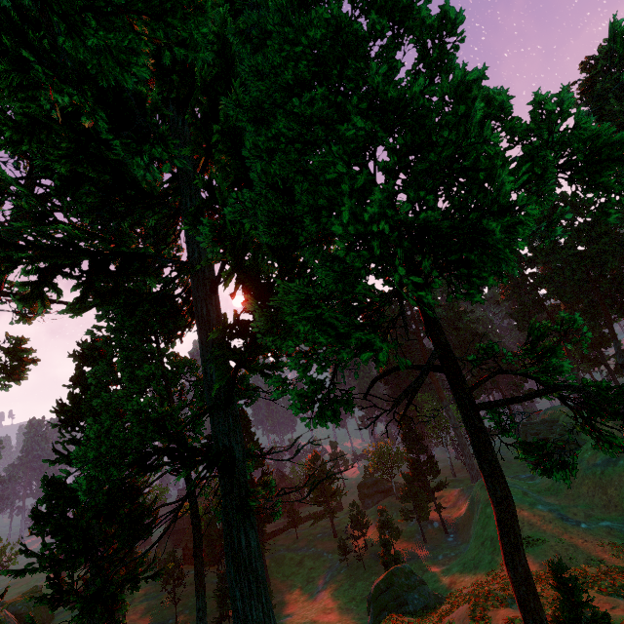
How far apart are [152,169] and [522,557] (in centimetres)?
1080

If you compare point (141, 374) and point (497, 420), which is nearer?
point (497, 420)

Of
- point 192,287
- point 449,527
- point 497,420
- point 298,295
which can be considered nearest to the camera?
point 298,295

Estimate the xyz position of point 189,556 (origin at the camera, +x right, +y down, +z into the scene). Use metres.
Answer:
(-22.16, 44.23, 56.50)

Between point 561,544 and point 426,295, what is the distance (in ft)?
116

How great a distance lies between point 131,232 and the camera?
31406 mm

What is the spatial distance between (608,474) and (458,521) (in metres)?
20.3

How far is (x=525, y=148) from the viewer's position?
4539 millimetres

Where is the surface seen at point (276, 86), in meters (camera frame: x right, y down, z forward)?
(-1.03, -6.54, 9.04)

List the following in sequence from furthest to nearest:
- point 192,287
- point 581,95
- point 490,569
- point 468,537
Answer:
point 468,537 > point 581,95 > point 490,569 > point 192,287

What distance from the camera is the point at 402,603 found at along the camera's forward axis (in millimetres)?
23219

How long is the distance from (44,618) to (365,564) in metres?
44.0

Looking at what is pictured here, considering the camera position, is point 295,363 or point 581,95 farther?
point 581,95

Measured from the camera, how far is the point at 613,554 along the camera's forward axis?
24047 millimetres

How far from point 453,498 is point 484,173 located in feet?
196

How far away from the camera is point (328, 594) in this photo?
3725 cm

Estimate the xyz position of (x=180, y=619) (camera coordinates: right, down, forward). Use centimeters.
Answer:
(-1643, 3854, 3909)

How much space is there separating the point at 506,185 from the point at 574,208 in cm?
4908

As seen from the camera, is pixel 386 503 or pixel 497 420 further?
pixel 386 503

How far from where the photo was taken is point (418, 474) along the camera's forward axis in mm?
46156

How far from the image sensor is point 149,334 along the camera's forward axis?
22172mm

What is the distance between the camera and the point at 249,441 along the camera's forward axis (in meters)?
48.6

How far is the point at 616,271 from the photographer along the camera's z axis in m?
44.0
